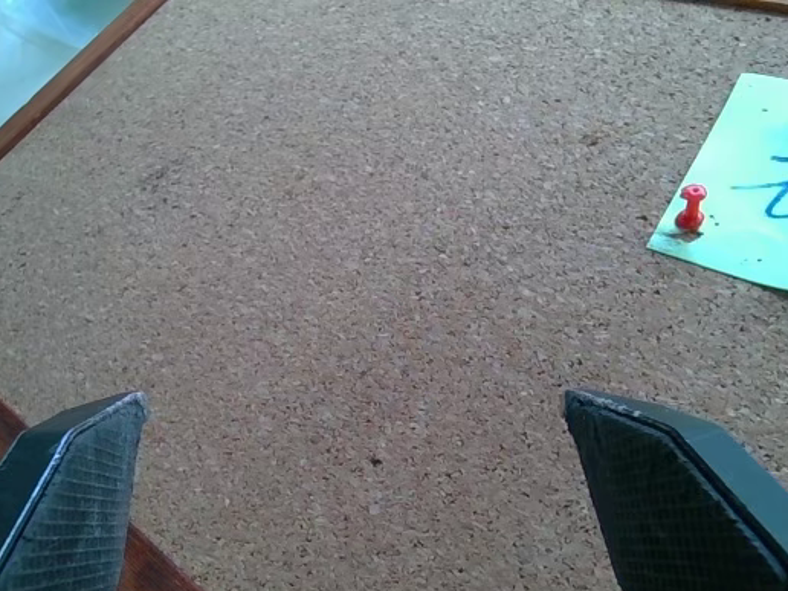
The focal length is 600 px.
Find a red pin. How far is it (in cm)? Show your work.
Pixel: (692, 206)
Endpoints: (687, 232), (697, 184)
Size in pixels = √((697 - 687)² + (232 - 184)²) = 49 px
Physical size ≈ 1.4 cm
Depth = focal length · physical size / size in pixels = 600 · 1.4 / 49 = 17.1 cm
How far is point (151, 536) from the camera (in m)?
0.172
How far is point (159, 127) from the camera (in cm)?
26.7
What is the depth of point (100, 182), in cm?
26.0
